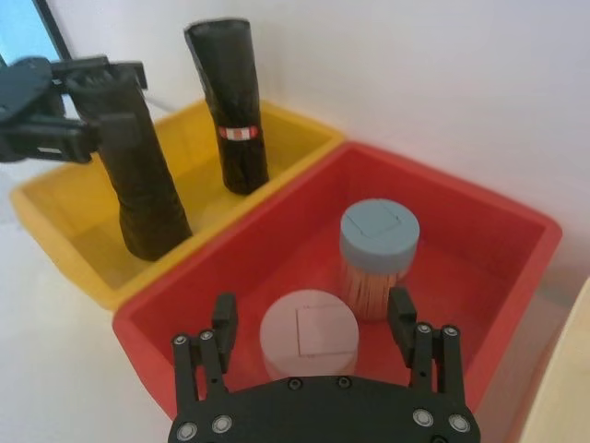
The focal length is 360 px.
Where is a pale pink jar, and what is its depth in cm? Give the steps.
Position in the image: (309, 338)
Endpoints: (260, 336), (358, 329)
Size in pixels = sqrt((358 - 260)^2 + (336 - 329)^2) = 98 px
True size ≈ 4.8 cm
Distance = focal length * true size / size in pixels = 360 * 4.8 / 98 = 17.6 cm
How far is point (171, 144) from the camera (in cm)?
37.3
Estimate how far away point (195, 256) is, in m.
0.23
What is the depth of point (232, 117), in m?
0.31
